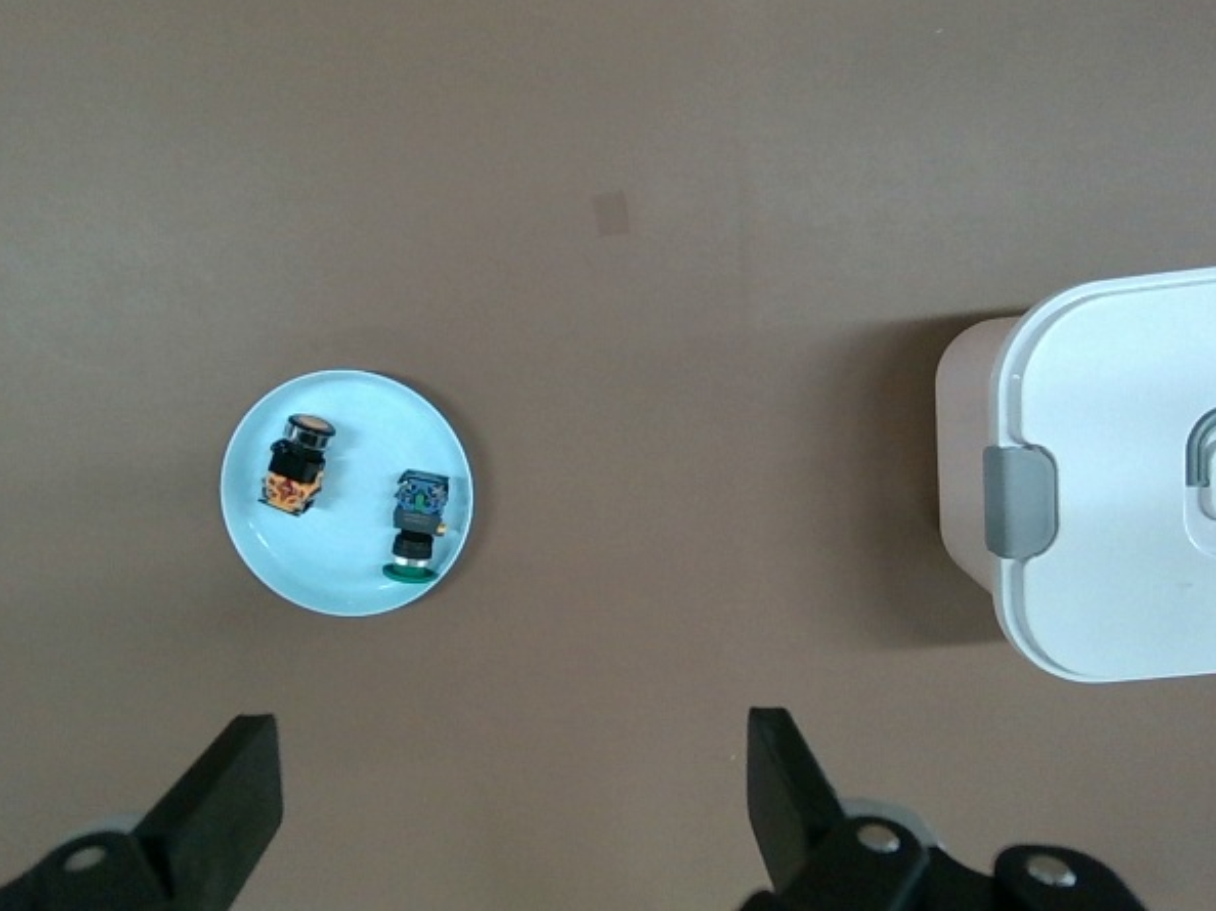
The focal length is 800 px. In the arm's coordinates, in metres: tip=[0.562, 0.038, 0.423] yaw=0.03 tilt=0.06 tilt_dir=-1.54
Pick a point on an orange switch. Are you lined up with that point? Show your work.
Orange switch: pixel (297, 465)
Where the gripper would land: (555, 423)
Gap right in the image ≈ -0.184 m
Gap up in the image ≈ -0.021 m
Image right, in the arm's axes = (cos(yaw), sin(yaw)) = (cos(0.03), sin(0.03)) = (1.000, 0.030)
Image up, in the arm's axes = (-sin(yaw), cos(yaw)) = (-0.030, 1.000)
Move = gap right × image right + gap up × image up = -0.184 × (1.000, 0.030) + (-0.021) × (-0.030, 1.000) = (-0.183, -0.027) m
New position = tip + move = (0.562, 0.038) + (-0.183, -0.027) = (0.379, 0.011) m
Length of the move = √((-0.183)² + (-0.027)²) = 0.185 m
Lined up (within 0.02 m)? 0.185 ≥ 0.02, so no
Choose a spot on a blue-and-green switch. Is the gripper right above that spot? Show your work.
Blue-and-green switch: pixel (414, 521)
Where the gripper would land: (555, 423)
Gap right in the image ≈ -0.102 m
Gap up in the image ≈ -0.063 m
Image right, in the arm's axes = (cos(yaw), sin(yaw)) = (cos(0.03), sin(0.03)) = (1.000, 0.030)
Image up, in the arm's axes = (-sin(yaw), cos(yaw)) = (-0.030, 1.000)
Move = gap right × image right + gap up × image up = -0.102 × (1.000, 0.030) + (-0.063) × (-0.030, 1.000) = (-0.100, -0.066) m
New position = tip + move = (0.562, 0.038) + (-0.100, -0.066) = (0.462, -0.028) m
Length of the move = √((-0.100)² + (-0.066)²) = 0.120 m
Lined up (within 0.02 m)? 0.120 ≥ 0.02, so no
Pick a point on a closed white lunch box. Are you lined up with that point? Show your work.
Closed white lunch box: pixel (1116, 473)
Where the gripper would land: (555, 423)
Gap right in the image ≈ 0.318 m
Gap up in the image ≈ -0.014 m
Image right, in the arm's axes = (cos(yaw), sin(yaw)) = (cos(0.03), sin(0.03)) = (1.000, 0.030)
Image up, in the arm's axes = (-sin(yaw), cos(yaw)) = (-0.030, 1.000)
Move = gap right × image right + gap up × image up = 0.318 × (1.000, 0.030) + (-0.014) × (-0.030, 1.000) = (0.318, -0.004) m
New position = tip + move = (0.562, 0.038) + (0.318, -0.004) = (0.880, 0.034) m
Length of the move = √(0.318² + (-0.004)²) = 0.318 m
Lined up (within 0.02 m)? 0.318 ≥ 0.02, so no
